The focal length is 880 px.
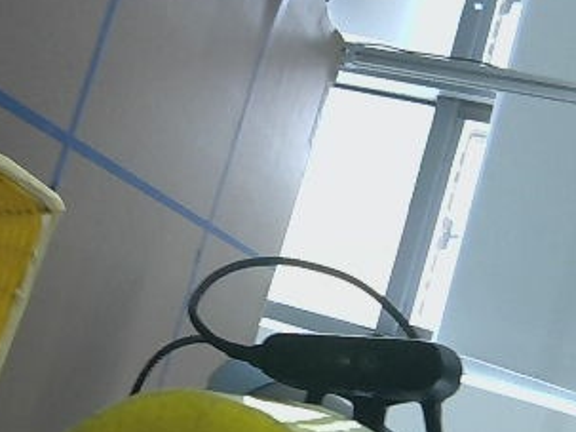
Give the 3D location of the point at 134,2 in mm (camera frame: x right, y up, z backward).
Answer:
(-134, 186, -765)

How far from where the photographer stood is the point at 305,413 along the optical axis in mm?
211

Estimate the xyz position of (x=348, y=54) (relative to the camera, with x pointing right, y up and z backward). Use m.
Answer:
(0.100, 0.268, -1.487)

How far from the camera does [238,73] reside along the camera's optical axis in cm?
106.1

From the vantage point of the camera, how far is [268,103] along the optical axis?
120.3 centimetres

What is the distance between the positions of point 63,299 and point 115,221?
10.1 cm

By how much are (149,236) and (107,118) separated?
18.7 cm

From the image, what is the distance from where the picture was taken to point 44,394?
78.0 cm

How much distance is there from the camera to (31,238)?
1.790 feet

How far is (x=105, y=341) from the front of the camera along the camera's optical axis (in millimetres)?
881

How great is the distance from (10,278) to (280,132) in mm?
778

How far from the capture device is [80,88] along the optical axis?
2.342 ft

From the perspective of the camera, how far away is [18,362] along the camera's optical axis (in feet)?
2.361

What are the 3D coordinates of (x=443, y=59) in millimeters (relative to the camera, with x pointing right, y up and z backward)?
(247, 249, -1443)

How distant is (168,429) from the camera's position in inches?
7.94
